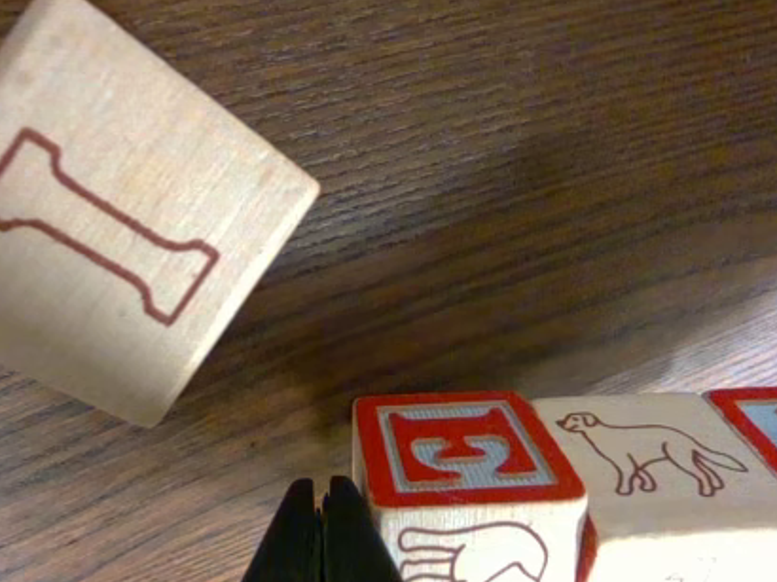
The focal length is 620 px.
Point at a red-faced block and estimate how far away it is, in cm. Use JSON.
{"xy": [465, 474], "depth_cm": 8.7}
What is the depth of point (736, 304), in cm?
14.2
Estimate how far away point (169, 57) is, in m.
0.08
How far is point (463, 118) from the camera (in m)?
0.10
